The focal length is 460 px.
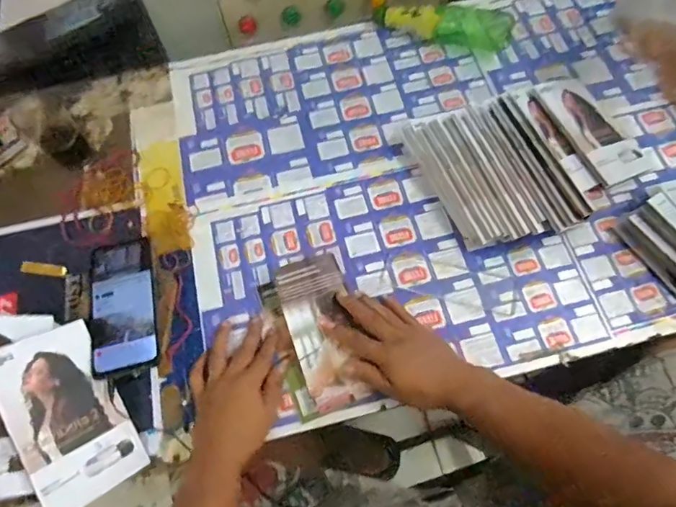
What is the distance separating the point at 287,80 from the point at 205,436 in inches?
20.93

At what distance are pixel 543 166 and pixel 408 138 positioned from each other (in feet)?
0.592

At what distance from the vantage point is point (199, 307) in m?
0.584

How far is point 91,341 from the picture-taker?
1.693ft

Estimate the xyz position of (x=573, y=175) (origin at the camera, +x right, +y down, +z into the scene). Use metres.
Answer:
(0.323, -0.107, 0.631)

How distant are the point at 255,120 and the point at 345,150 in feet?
0.488

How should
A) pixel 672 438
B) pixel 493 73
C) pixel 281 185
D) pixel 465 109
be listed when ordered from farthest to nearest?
pixel 493 73
pixel 281 185
pixel 465 109
pixel 672 438

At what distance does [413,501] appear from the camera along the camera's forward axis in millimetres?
504

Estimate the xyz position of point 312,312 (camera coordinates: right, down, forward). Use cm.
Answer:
(-3.1, 7.1, 54.9)

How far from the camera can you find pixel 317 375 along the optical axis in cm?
52.6

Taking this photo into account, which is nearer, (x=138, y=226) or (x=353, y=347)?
(x=353, y=347)

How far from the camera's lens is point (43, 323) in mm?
516

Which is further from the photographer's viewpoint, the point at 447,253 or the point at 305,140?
the point at 305,140

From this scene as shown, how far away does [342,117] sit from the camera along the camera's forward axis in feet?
2.287

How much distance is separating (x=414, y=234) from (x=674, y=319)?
1.086ft

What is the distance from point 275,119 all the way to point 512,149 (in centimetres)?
34.5

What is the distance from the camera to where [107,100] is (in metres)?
0.725

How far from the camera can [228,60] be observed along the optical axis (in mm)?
766

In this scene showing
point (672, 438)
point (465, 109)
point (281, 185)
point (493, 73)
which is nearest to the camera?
point (672, 438)

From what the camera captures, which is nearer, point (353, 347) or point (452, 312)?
point (353, 347)

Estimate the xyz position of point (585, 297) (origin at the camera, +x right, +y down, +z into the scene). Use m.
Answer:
(0.309, 0.054, 0.574)

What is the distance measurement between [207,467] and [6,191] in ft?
1.691

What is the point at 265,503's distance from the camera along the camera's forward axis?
0.520 m
